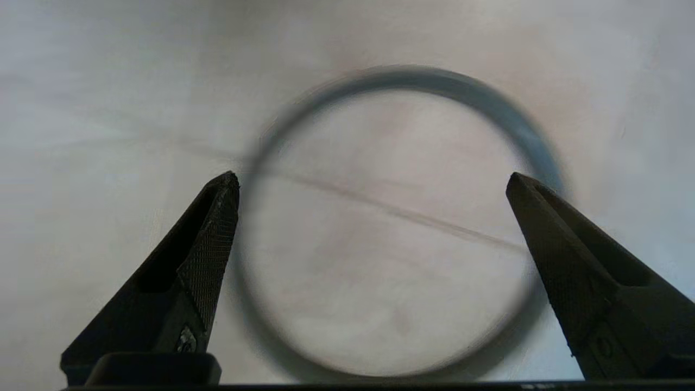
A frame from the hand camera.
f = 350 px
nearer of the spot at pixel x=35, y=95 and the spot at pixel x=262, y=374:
spot at pixel x=35, y=95
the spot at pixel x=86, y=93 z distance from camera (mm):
225
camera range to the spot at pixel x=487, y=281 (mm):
282
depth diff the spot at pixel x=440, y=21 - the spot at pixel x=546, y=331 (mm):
-62
